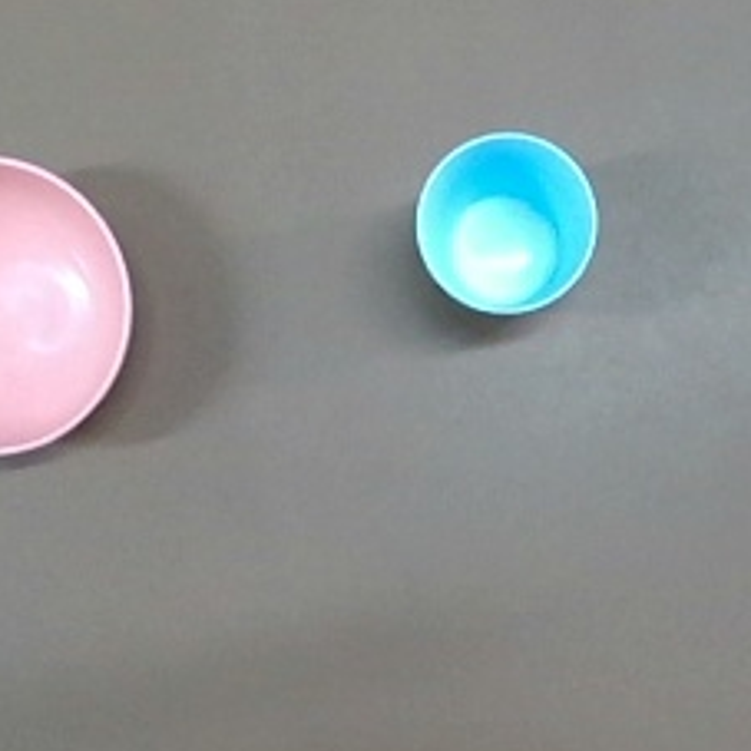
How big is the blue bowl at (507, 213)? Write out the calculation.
Real size ≈ 8.2 cm
Opposite edges: (507, 133), (507, 312)
Size in the image = 312 - 133 = 179 px
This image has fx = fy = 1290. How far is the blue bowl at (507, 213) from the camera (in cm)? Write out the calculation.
Depth = focal length × real size / size in the image = 1290 × 8.2 / 179 = 59.1 cm
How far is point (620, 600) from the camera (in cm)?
63.3
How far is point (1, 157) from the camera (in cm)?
62.2
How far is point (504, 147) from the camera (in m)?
0.575
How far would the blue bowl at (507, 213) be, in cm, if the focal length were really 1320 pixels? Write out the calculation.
Depth = focal length × real size / size in the image = 1320 × 8.2 / 179 = 60.5 cm
